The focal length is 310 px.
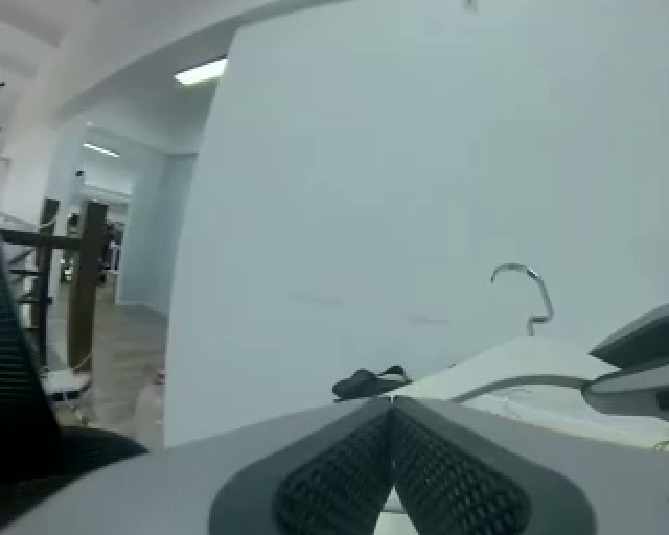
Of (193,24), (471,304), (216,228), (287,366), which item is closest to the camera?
(471,304)

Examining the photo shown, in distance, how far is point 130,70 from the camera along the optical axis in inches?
75.26

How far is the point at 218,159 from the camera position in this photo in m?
1.220

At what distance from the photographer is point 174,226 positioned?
4.548 metres

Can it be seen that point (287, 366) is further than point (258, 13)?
No

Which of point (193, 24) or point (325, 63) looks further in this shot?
point (193, 24)

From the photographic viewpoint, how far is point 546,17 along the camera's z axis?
62.0 centimetres

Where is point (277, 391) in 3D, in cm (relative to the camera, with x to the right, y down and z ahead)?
(-18.9, 39.7, 100.2)

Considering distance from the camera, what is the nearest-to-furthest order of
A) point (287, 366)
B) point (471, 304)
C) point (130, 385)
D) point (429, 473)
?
point (429, 473), point (471, 304), point (287, 366), point (130, 385)

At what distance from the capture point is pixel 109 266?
16.162 ft

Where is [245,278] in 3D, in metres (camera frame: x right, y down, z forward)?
(-0.304, 0.041, 1.094)

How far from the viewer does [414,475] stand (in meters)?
0.092

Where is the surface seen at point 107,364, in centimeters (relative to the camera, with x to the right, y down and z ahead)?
(-200.5, 87.0, 255.8)

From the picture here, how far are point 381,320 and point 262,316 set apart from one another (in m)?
0.416

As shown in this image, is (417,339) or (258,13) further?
(258,13)

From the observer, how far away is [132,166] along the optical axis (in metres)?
4.641

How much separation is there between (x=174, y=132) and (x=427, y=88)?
4.485 meters

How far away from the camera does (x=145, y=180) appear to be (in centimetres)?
467.1

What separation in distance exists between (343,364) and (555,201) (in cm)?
70.3

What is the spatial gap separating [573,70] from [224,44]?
1.663 m

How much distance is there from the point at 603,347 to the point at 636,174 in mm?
646

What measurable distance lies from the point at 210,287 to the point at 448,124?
992mm

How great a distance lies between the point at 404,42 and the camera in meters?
0.844
